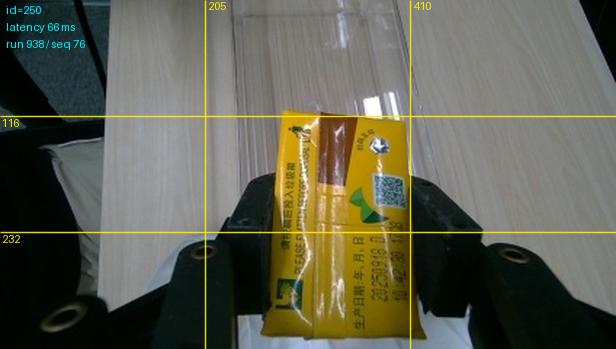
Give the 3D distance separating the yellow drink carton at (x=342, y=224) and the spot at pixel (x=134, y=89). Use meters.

0.329

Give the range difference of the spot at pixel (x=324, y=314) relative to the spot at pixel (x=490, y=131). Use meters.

-0.281

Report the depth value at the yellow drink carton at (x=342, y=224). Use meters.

0.083

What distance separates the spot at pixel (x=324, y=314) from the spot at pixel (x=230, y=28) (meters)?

0.364

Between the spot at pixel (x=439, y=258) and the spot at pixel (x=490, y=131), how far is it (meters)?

0.345

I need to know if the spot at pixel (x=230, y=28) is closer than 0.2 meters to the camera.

No.

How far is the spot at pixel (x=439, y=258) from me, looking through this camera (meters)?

0.070

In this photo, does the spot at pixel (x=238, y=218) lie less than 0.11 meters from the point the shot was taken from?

Yes.

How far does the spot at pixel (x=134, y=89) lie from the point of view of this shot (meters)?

0.330

